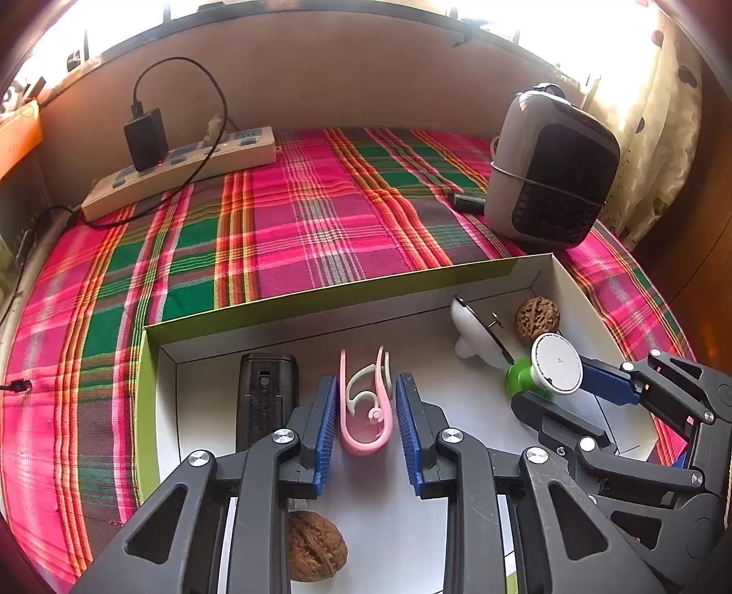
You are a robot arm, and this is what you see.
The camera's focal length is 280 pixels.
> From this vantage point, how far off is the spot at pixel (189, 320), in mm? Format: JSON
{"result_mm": 106}
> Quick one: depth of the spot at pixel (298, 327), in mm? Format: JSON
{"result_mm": 134}
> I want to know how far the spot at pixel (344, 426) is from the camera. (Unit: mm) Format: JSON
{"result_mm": 103}
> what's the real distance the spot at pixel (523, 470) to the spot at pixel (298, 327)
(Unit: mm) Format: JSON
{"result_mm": 112}
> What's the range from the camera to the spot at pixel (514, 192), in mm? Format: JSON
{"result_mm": 177}
